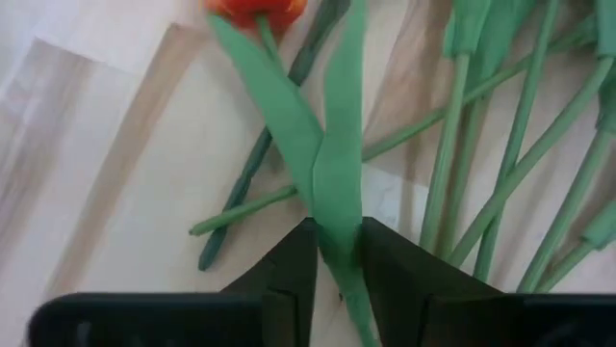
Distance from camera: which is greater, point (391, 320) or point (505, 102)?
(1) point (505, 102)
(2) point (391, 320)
(1)
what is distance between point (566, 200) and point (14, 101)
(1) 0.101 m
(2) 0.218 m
(2)
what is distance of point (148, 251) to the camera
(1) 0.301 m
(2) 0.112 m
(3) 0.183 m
(2)
